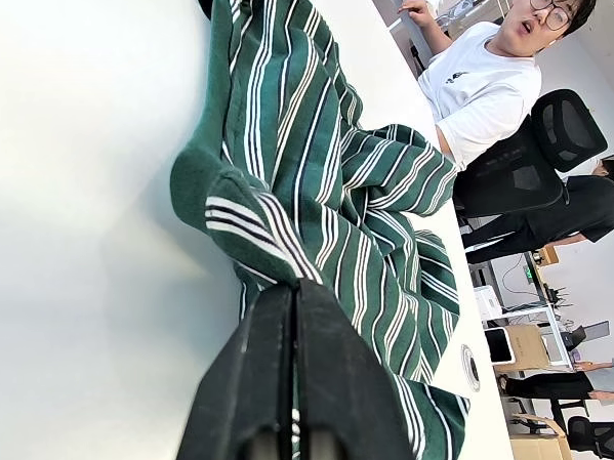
1. i need the depth for the point at (329, 238)
No need to be exact.
Around 18 cm
2. Say how much deeper the point at (414, 322) sits than the point at (349, 338). No need to be exact.
Around 15 cm
3. I wonder if the point at (330, 119) is further away from the camera than the point at (131, 268).
Yes
4. Find the real distance, not the image one, between the point at (365, 362) and the point at (425, 455). No need to be exact.
Around 12 cm
5. Compared with the point at (425, 455), is the point at (365, 362) farther from the camera?
No
6. How far is the point at (330, 119) located from the point at (131, 268)? No need to be exact.
Around 16 cm
